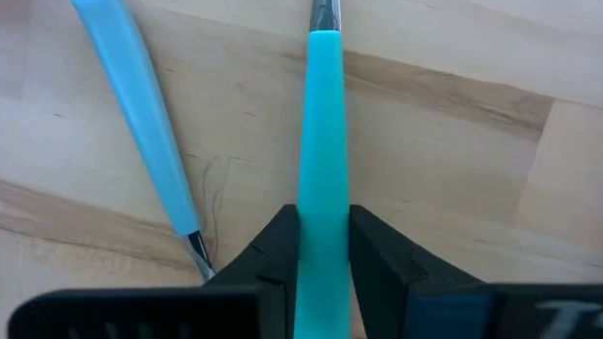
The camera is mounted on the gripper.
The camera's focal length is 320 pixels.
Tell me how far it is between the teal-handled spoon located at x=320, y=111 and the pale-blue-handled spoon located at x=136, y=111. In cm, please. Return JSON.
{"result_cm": 5.7}
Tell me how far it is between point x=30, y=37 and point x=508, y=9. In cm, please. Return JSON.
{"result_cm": 15.2}
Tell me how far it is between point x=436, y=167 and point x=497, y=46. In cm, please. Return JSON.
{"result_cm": 4.0}
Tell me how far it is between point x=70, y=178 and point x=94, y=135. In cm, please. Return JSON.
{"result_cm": 1.8}
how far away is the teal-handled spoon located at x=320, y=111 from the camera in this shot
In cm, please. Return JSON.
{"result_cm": 9.2}
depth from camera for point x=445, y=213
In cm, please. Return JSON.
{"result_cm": 10.2}
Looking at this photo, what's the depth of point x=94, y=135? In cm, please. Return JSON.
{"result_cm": 10.8}
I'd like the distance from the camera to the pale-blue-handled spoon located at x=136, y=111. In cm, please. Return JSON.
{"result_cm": 9.8}
